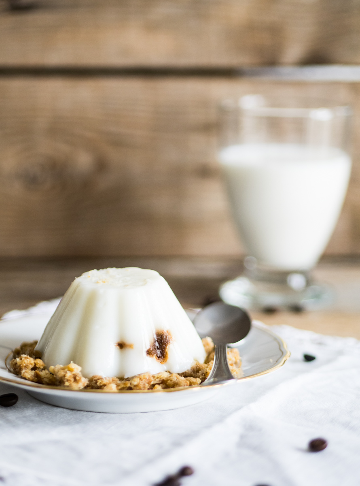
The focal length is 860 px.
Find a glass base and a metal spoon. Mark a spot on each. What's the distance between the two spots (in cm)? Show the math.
Glass base: pixel (276, 292), depth ~ 54.0 cm
Metal spoon: pixel (221, 335), depth ~ 41.5 cm
Gap in the image plane ~ 4.3 cm
Depth gap = 54.0 - 41.5 = 12.5 cm
Distance = sqrt(gap in the image plane**2 + depth gap**2) = sqrt(4.3**2 + 12.5**2) = 13.2 cm
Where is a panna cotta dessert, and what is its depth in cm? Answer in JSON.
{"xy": [118, 337], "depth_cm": 37.7}
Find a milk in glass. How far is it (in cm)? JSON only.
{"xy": [286, 199], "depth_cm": 51.5}
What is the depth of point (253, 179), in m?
0.517
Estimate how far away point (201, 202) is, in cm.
60.9
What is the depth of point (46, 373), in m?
0.364
